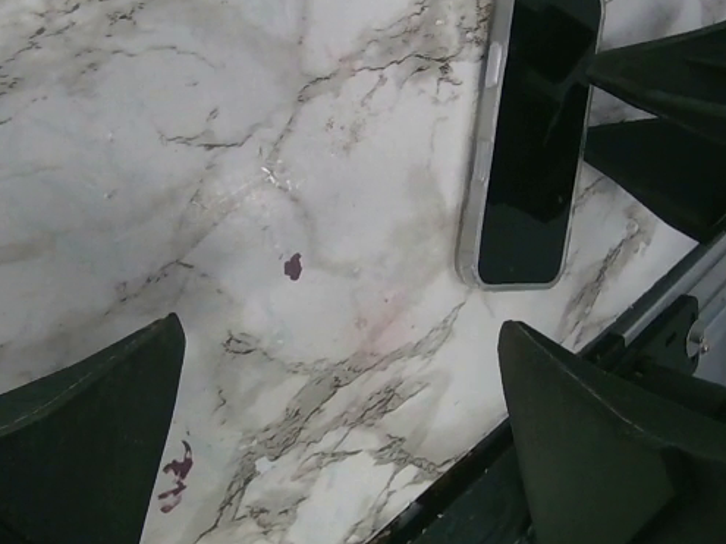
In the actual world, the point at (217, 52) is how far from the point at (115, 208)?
2.3 in

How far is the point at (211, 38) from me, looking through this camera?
6.8 in

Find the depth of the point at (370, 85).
8.4 in

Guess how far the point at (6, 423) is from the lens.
3.2 in

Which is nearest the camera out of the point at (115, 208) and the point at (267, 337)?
the point at (115, 208)

